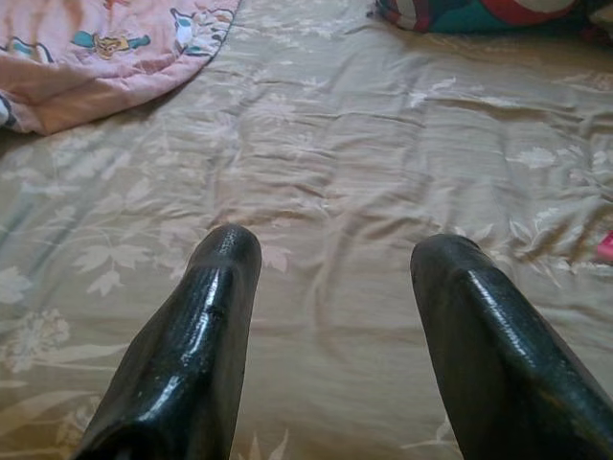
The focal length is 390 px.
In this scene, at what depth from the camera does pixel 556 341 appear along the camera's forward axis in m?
0.061

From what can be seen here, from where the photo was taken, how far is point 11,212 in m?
0.430

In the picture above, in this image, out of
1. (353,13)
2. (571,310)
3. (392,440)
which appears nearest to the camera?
(392,440)

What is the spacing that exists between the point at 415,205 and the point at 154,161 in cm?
34.9

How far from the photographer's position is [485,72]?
2.453 ft

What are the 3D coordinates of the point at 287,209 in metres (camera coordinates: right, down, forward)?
(-0.022, -0.025, 0.473)

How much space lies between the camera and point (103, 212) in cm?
44.7

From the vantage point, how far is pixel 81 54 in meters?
0.620

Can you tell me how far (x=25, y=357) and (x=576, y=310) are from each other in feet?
1.777

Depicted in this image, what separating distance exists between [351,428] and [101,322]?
0.813ft

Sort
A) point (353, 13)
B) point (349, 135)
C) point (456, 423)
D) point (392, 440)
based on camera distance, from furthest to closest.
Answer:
point (353, 13) > point (349, 135) > point (392, 440) > point (456, 423)

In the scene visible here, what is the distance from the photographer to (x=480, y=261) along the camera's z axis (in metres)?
0.078

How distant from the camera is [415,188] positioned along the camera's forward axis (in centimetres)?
51.6

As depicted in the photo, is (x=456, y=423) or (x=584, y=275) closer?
(x=456, y=423)

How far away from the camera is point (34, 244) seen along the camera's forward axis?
0.408 m

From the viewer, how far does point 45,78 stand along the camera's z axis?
20.20 inches

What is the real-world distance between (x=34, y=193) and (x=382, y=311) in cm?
42.4

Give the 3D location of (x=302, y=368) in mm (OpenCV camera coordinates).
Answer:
(-3, 126, 346)

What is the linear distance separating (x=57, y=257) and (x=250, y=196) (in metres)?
0.220

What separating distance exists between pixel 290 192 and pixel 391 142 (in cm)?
19.5

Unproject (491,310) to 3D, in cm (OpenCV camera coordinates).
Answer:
(3.2, 1.4, 6.5)

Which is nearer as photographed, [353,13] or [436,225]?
[436,225]

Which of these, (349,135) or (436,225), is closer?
(436,225)
